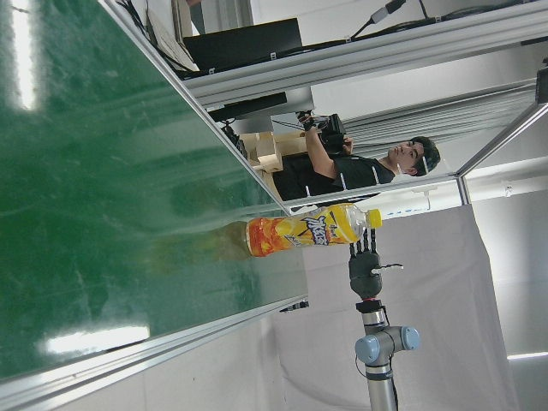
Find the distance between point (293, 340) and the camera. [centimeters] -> From where the picture was taken, point (293, 340) is about 171.4 centimeters away.
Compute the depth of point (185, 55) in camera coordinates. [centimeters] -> The depth of point (185, 55) is 127.9 centimeters.
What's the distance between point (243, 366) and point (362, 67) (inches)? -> A straight line from point (243, 366) to point (362, 67) would be 35.7 inches long.
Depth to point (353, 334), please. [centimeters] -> The depth of point (353, 334) is 168.1 centimeters.
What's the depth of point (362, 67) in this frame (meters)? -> The camera is separated from point (362, 67) by 0.679 meters.
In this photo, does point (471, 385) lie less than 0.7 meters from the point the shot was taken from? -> no
